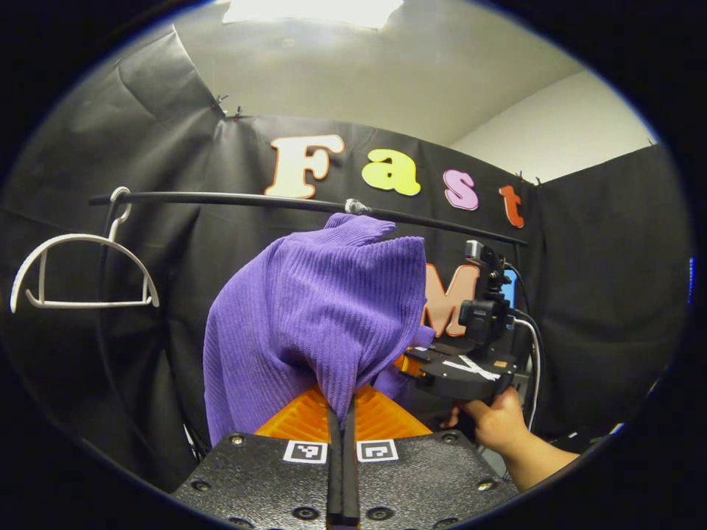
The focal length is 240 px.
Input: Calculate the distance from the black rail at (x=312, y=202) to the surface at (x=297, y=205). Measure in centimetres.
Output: 2.1 centimetres
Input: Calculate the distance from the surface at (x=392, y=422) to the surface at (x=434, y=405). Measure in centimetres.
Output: 80.2 centimetres
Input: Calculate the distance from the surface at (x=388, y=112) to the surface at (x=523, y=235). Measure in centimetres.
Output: 178.2 centimetres
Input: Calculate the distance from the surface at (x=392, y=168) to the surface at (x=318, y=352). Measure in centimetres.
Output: 85.9 centimetres
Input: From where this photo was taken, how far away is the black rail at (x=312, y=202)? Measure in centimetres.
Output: 30.5 centimetres
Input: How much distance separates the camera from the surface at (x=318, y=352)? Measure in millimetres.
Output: 110 millimetres
